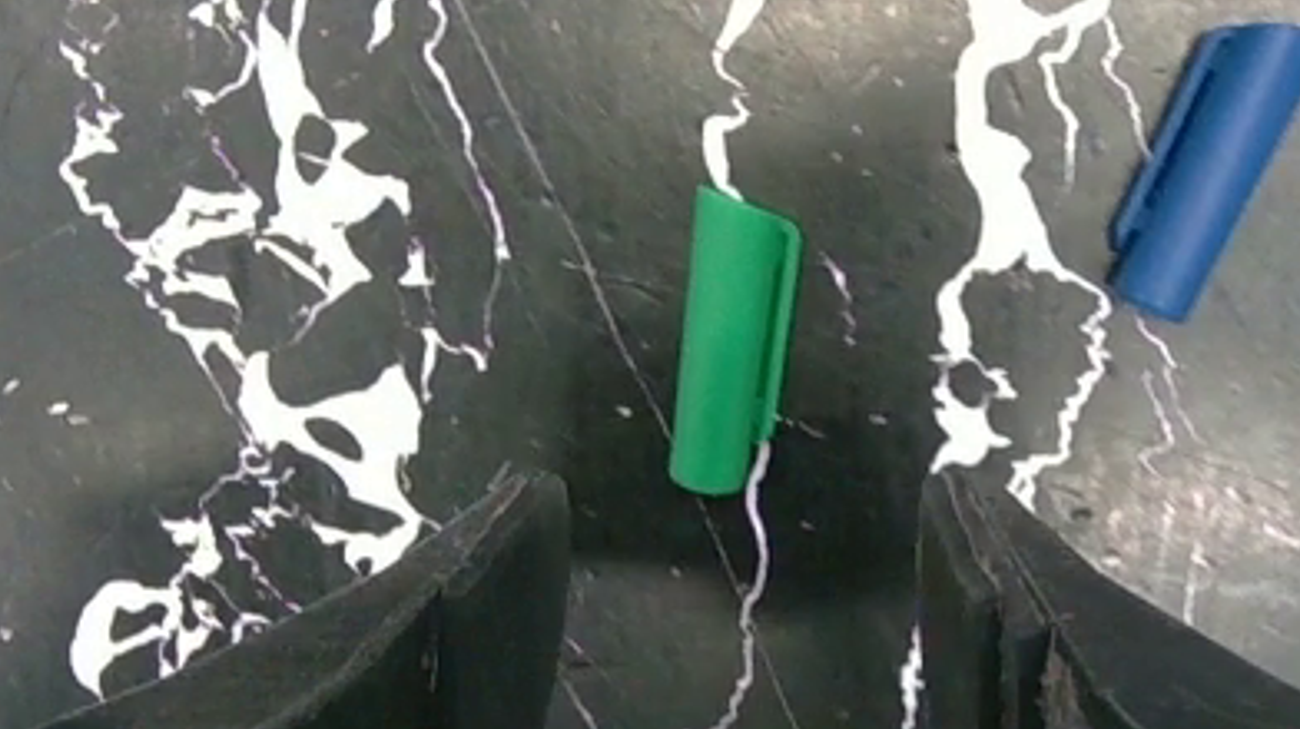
> How much length does the green cap at pixel 747,250 have? Tell me briefly.
Probably 4.0 cm.
> gripper aperture needed for the blue cap at pixel 1248,77? Tell me briefly.
Around 1.5 cm, I'd say.
> I'm curious how long the blue cap at pixel 1248,77 is. Answer in a sentence.
I'd say 4.0 cm.
> Tell me the distance from the viewpoint to the blue cap at pixel 1248,77. Tell me briefly.
Estimated at 16.7 cm.
> What's the camera depth reading for the green cap at pixel 747,250? Answer in a sentence.
I'd estimate 17.5 cm.
> The green cap at pixel 747,250 — how wide is it in reality? Answer in a sentence.
I'd say 1.4 cm.
